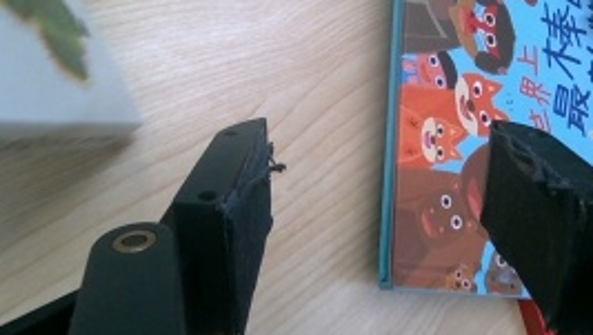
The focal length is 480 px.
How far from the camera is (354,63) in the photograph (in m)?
0.214

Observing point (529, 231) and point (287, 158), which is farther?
point (287, 158)

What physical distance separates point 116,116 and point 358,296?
116 millimetres

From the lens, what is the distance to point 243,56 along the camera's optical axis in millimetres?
192

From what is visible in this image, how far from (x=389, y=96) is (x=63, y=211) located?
13.0cm

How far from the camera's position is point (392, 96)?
20.3 centimetres

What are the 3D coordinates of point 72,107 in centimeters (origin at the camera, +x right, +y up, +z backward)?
(-5.3, 1.4, -11.8)

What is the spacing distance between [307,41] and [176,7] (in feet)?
0.181

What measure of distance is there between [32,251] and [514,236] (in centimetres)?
13.9

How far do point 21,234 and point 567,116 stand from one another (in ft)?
0.803

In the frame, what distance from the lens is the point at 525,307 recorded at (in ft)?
0.759

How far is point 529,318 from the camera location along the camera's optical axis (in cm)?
23.0

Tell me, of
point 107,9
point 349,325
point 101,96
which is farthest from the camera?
point 349,325

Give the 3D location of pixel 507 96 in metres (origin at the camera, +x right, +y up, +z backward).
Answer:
(0.101, 0.034, -0.223)

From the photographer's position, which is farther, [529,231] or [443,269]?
[443,269]

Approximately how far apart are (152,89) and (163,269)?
0.404 feet

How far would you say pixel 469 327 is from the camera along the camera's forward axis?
21.9 cm

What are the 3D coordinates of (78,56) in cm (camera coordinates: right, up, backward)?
(-6.0, 3.1, -13.6)

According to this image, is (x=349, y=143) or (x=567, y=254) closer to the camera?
(x=567, y=254)

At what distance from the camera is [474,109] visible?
0.695ft

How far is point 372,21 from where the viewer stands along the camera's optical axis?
222 millimetres

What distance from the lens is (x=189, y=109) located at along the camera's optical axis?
18.1 cm

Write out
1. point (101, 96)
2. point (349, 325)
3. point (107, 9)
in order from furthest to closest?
point (349, 325)
point (107, 9)
point (101, 96)
